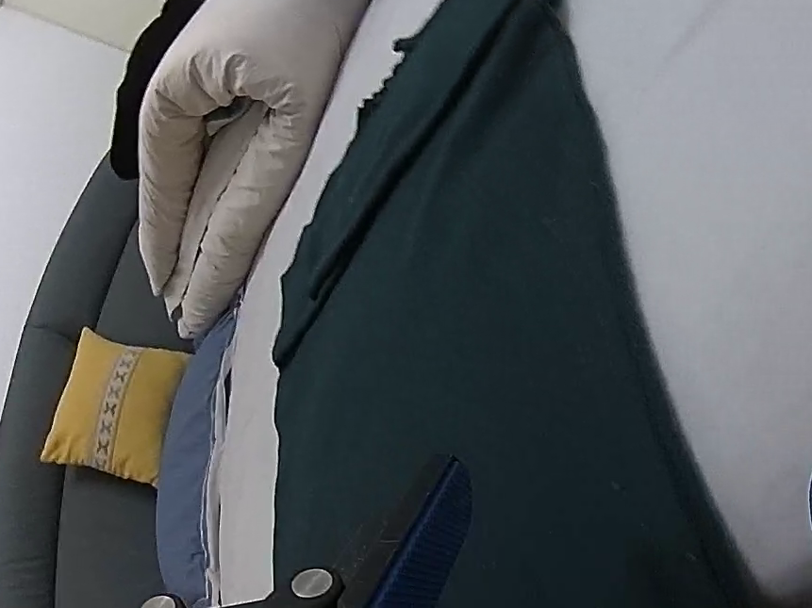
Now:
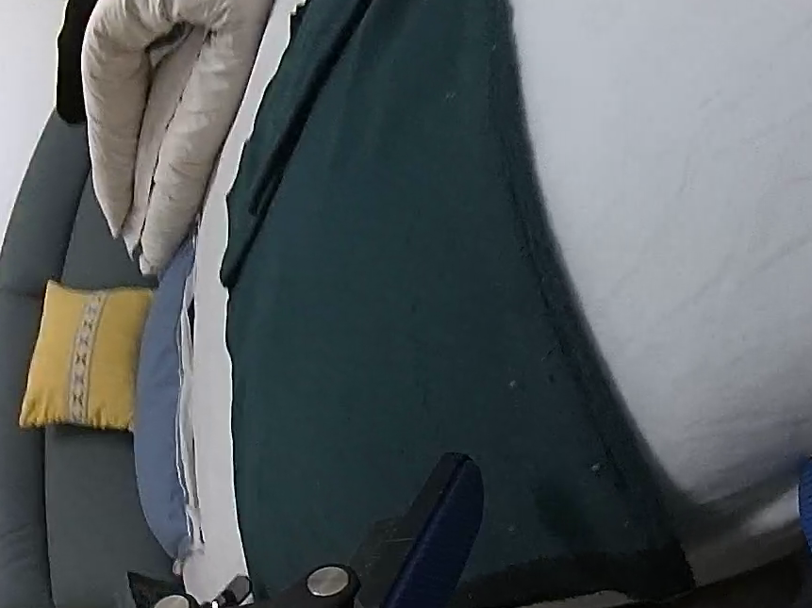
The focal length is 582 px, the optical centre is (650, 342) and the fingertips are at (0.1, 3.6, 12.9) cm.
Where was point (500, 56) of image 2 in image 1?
[601, 191]
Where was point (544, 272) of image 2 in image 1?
[645, 392]
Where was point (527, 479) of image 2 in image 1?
[613, 567]
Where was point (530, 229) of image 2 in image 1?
[631, 353]
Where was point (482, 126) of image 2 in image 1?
[583, 254]
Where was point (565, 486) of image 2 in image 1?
[657, 567]
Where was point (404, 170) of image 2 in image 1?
[495, 278]
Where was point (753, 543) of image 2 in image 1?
out of view
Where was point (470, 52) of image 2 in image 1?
[569, 182]
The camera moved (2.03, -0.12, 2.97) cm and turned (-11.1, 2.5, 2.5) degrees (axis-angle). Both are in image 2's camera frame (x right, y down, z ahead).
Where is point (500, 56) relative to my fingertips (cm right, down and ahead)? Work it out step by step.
Same point in image 1: (601, 191)
Lens distortion: too large to triangulate
Depth ~ 19.2 cm
Right of the camera ~ -5.6 cm
Down from the camera ~ -10.6 cm
Offset = (right, down, depth) - fingertips = (-5.6, -10.6, 19.2) - (0.1, 3.6, 12.9) = (-5.7, -14.2, 6.3) cm
Would the fingertips close on that exact spot? no
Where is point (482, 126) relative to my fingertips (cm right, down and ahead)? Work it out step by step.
Same point in image 1: (583, 254)
Lens distortion: too large to triangulate
Depth ~ 19.1 cm
Right of the camera ~ -6.0 cm
Down from the camera ~ -7.7 cm
Offset = (right, down, depth) - fingertips = (-6.0, -7.7, 19.1) - (0.1, 3.6, 12.9) = (-6.1, -11.3, 6.2) cm
Would the fingertips close on that exact spot? no
